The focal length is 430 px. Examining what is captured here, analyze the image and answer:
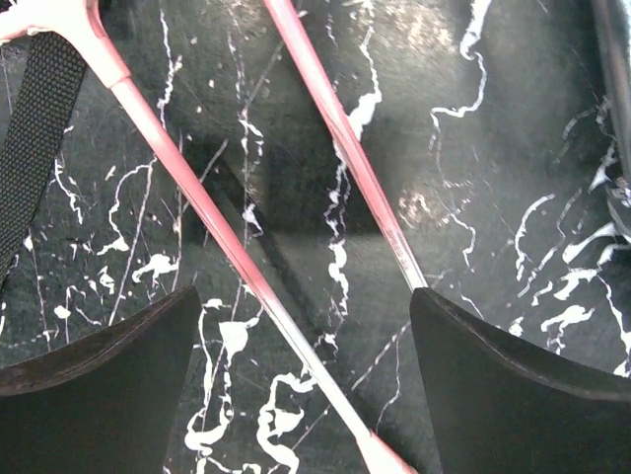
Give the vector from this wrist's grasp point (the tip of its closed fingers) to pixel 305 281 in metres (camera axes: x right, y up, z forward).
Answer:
(0.000, 0.002, 0.040)

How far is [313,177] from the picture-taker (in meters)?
0.17

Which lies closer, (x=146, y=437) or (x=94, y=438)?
(x=94, y=438)

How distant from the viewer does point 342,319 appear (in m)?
0.20

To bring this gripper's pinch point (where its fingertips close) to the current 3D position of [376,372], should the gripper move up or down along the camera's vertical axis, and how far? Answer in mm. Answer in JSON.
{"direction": "down", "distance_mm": 46}

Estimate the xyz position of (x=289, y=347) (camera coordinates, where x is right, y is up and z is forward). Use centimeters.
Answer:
(-1.3, -5.3, 20.5)

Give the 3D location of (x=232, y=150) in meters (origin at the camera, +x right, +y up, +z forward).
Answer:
(-0.032, 0.033, 0.163)

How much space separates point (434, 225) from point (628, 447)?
13.0 centimetres

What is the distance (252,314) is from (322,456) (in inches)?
4.10

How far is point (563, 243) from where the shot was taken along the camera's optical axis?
18.3cm

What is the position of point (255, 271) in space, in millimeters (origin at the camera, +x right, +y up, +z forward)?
(-23, -13, 163)

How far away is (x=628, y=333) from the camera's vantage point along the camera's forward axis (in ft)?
0.67

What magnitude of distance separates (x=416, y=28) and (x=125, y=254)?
5.70 inches

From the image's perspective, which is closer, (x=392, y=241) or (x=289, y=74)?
(x=289, y=74)

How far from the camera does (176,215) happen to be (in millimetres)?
174

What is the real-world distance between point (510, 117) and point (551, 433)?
126 millimetres

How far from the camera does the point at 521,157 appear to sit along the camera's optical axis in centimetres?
16.6

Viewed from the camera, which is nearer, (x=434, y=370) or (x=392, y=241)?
(x=434, y=370)

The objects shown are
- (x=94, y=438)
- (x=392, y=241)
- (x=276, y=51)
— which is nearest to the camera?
(x=94, y=438)

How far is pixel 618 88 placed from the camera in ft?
0.37

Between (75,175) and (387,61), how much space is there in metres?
0.13

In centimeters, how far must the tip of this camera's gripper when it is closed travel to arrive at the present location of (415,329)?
3.9

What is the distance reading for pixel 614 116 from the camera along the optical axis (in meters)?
0.12

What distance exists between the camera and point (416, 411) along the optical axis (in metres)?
0.23

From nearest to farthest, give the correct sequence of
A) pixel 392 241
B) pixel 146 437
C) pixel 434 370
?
pixel 146 437, pixel 434 370, pixel 392 241

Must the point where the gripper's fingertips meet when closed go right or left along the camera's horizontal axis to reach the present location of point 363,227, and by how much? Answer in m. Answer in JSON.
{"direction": "right", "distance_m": 0.024}

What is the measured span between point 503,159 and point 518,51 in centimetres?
3.9
